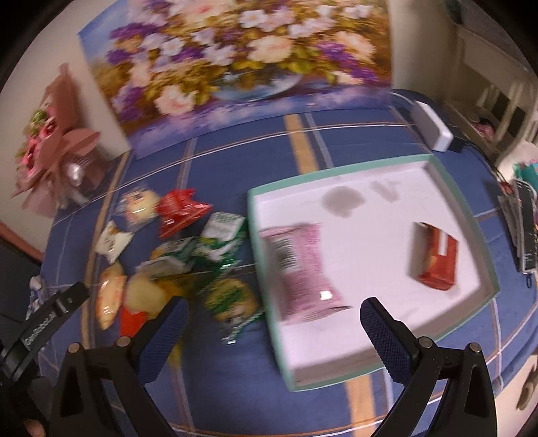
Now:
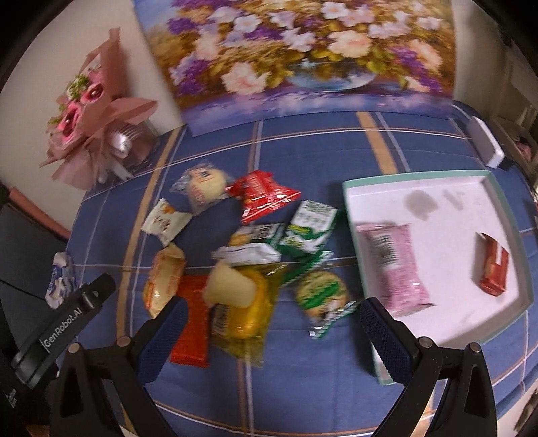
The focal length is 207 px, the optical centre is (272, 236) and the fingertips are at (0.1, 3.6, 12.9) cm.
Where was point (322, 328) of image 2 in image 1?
[233, 333]
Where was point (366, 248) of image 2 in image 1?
[268, 253]
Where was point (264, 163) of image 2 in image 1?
[191, 179]
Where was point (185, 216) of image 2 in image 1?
[127, 236]
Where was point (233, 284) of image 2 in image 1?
[145, 294]
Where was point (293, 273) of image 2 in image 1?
[204, 282]
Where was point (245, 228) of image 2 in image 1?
[165, 243]
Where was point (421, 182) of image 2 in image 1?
[343, 177]
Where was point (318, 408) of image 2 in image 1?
[245, 411]
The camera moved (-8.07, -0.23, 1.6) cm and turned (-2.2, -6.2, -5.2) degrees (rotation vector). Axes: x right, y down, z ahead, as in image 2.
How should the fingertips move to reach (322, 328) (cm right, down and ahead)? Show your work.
Match in image 1: (233, 333)
Lens distortion: too large to triangulate
Depth by eye ≈ 19.1 cm
Right of the camera ≈ 5.1 cm
Down from the camera ≈ 9.3 cm
From the fingertips = (right, down, depth) - fingertips = (5.1, 9.3, 19.1) - (0.1, 3.6, 12.9) = (5.0, 5.7, 6.2) cm
Would the fingertips close on that exact spot? no
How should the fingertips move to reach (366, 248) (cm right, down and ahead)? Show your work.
Match in image 1: (268, 253)
Lens distortion: too large to triangulate
Depth by eye ≈ 20.5 cm
Right of the camera ≈ 10.0 cm
Down from the camera ≈ 1.2 cm
From the fingertips = (right, down, depth) - fingertips = (10.0, 1.2, 20.5) - (0.1, 3.6, 12.9) = (9.9, -2.4, 7.6) cm
Would the fingertips close on that exact spot? no
